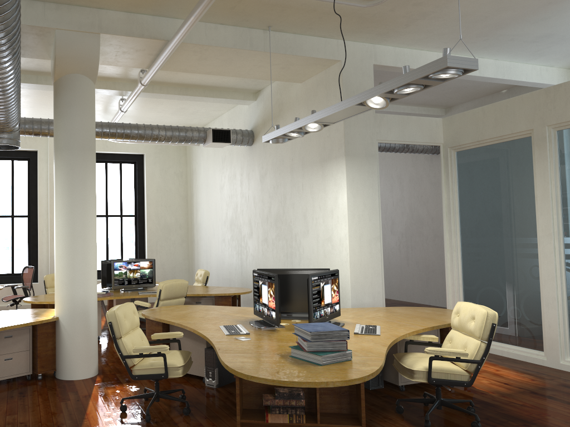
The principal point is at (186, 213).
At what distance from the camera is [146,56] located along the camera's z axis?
22.0ft

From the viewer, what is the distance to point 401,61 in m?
7.34

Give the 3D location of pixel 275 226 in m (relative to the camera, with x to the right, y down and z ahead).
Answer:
(1.59, 0.23, 8.84)

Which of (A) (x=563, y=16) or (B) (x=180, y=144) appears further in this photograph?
(B) (x=180, y=144)

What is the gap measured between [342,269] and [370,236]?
0.62m

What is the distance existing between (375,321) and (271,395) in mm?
2215

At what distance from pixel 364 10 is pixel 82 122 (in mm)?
3759

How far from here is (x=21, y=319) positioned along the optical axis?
5848mm

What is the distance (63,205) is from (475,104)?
29.3 feet

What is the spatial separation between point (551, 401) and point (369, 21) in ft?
15.7

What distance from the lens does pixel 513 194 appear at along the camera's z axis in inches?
257

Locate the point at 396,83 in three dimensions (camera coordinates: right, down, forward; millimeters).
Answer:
(1758, -1091, 4127)

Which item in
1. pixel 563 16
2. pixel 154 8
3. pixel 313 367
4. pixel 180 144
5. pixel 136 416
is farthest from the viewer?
pixel 180 144

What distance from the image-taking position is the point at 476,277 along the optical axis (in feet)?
23.2

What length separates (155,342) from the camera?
513 centimetres

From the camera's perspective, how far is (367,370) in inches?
132

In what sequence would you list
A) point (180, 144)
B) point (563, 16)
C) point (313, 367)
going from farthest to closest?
1. point (180, 144)
2. point (563, 16)
3. point (313, 367)

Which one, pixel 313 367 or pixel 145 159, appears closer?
pixel 313 367

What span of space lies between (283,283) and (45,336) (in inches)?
114

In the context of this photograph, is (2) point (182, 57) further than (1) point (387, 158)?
No

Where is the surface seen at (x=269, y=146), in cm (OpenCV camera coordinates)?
(152, -123, 905)

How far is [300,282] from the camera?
549 cm

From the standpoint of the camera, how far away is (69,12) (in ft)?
19.1
